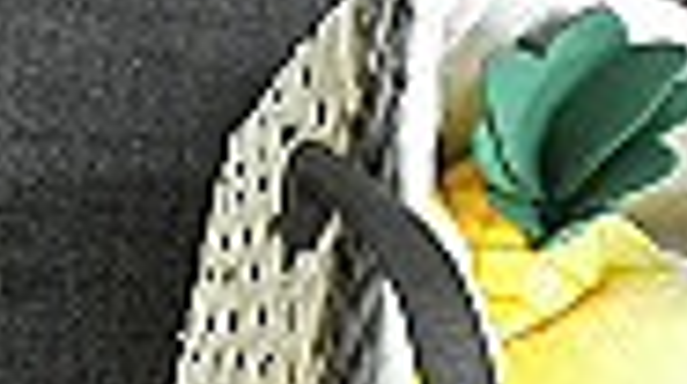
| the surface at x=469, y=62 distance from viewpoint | 19.8 cm |
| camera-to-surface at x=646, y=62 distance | 18.3 cm |
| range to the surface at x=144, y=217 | 30.0 cm |
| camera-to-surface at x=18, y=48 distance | 29.8 cm |
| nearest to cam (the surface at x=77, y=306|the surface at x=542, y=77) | the surface at x=542, y=77 |
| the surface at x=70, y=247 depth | 28.4 cm |
